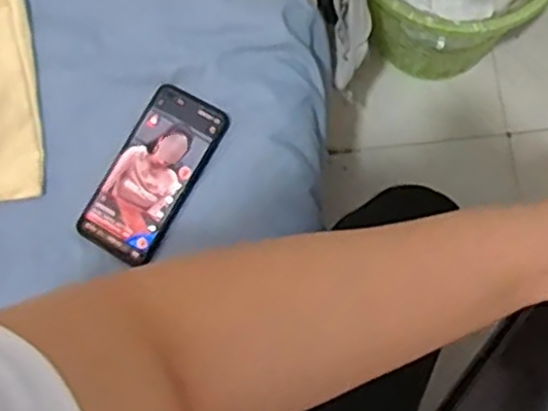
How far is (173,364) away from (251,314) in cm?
3.9

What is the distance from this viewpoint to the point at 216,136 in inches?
25.26

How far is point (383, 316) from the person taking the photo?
0.341m

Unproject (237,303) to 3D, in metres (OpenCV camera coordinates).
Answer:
(-0.015, 0.042, 0.319)

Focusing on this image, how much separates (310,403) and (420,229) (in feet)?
0.334

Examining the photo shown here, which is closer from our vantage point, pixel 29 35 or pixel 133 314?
pixel 133 314

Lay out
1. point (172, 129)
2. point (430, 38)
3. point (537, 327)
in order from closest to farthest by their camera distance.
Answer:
1. point (537, 327)
2. point (172, 129)
3. point (430, 38)

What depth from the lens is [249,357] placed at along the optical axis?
1.069 ft

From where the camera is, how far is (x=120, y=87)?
674mm

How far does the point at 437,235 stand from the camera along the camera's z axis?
337 millimetres

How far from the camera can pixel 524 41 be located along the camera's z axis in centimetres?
112.7

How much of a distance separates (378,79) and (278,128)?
0.509 meters

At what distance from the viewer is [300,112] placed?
2.110 ft

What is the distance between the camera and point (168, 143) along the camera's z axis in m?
0.648

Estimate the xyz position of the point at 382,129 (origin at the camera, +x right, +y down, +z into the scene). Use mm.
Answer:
(167, -116, 1099)

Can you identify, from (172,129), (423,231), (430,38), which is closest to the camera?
(423,231)

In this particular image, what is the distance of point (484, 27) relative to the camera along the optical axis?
2.779ft

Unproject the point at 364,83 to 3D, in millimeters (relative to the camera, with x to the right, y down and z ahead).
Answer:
(139, -185, 1100)

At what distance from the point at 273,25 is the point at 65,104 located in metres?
0.202

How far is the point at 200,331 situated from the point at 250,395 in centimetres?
4.5

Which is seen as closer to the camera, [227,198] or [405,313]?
[405,313]

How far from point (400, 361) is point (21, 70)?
47.8 centimetres
